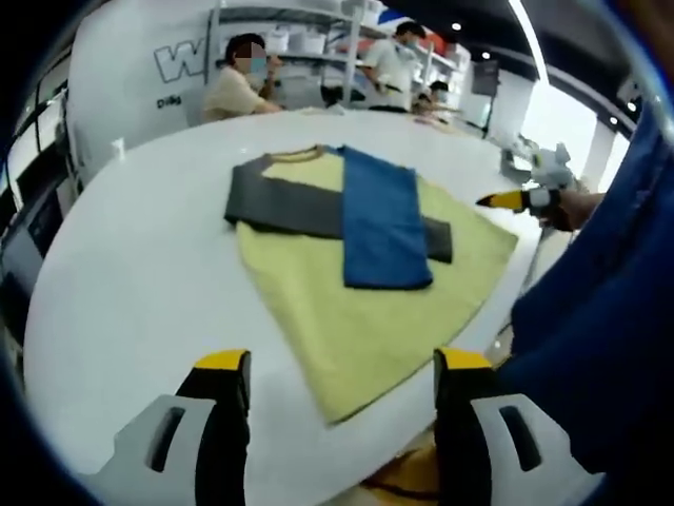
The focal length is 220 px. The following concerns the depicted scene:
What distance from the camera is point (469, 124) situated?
165.4 centimetres

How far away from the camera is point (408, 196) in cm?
34.1

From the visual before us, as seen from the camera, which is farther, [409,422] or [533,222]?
[533,222]

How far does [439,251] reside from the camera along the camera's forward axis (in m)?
0.253

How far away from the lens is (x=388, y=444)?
10.7 centimetres

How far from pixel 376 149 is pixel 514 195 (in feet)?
1.285

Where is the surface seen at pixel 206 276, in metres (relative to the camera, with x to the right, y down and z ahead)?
(-0.133, 0.022, 0.191)

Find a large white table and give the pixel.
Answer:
[137,265]

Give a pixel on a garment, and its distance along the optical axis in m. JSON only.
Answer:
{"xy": [362, 285], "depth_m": 0.204}

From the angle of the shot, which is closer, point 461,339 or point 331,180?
point 461,339

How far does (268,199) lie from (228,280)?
13.5 cm

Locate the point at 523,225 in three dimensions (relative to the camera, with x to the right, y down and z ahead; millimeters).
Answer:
(388, -63, 361)

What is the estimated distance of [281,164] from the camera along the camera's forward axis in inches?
15.51

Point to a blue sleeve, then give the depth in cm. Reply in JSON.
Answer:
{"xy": [384, 215], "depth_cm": 29.0}

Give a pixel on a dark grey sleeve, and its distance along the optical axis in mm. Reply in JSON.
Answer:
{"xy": [305, 207], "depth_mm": 283}

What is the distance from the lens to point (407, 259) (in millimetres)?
234

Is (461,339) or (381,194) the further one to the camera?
(381,194)

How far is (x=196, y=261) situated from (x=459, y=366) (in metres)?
0.244

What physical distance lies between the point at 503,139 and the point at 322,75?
2.746m

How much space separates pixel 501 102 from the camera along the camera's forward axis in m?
3.051

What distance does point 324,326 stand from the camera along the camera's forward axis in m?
0.169
